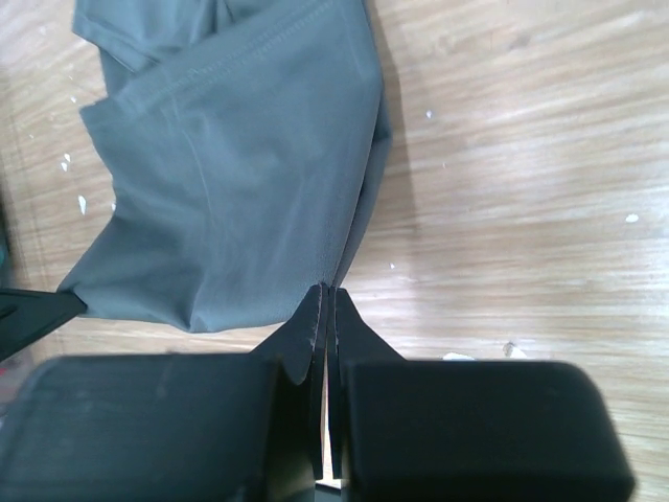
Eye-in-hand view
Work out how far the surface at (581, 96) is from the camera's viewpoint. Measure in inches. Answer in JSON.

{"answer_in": 7}

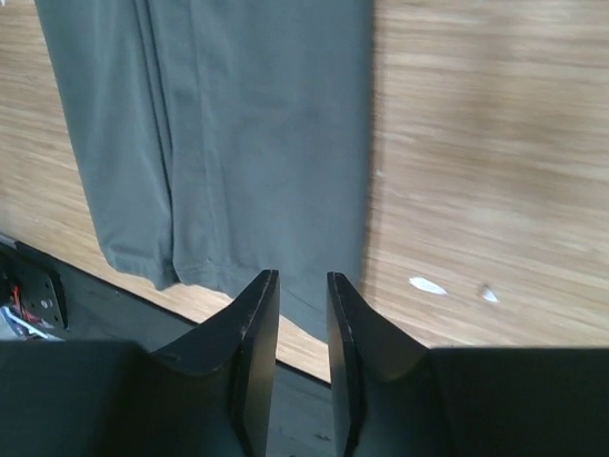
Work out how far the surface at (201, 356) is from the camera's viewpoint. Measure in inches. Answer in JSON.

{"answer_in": 3}

